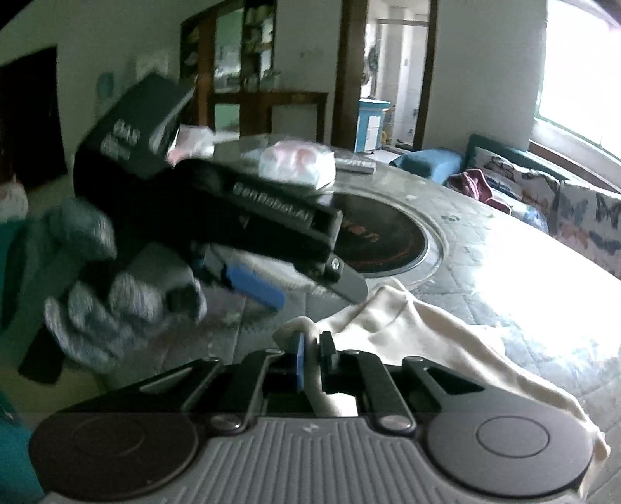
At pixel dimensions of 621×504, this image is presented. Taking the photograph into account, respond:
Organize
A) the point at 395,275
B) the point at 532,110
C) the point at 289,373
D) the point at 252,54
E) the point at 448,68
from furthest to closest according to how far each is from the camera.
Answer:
the point at 252,54, the point at 448,68, the point at 532,110, the point at 395,275, the point at 289,373

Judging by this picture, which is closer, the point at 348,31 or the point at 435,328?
the point at 435,328

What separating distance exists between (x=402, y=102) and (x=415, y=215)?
3.88 meters

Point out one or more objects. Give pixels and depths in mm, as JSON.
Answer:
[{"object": "cream-coloured soft knit garment", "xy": [430, 341], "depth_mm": 215}, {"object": "grey knitted glove", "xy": [116, 295], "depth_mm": 112}]

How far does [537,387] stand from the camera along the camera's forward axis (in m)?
0.16

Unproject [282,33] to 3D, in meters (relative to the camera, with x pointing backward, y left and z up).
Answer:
(-2.015, 0.275, 2.223)

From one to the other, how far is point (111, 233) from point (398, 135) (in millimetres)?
4266

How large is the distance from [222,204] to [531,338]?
314 millimetres

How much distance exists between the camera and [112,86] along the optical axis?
2437 millimetres

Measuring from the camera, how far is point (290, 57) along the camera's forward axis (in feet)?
6.96

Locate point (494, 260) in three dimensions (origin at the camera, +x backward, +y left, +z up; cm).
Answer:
(-35.8, -26.5, 1.3)

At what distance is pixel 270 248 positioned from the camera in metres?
0.15

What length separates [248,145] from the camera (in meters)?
0.73

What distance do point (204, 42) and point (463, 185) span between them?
3629 mm

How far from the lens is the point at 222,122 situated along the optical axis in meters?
3.44

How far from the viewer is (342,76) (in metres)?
1.97

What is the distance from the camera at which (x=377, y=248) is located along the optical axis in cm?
36.8

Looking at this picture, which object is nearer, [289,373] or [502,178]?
[289,373]
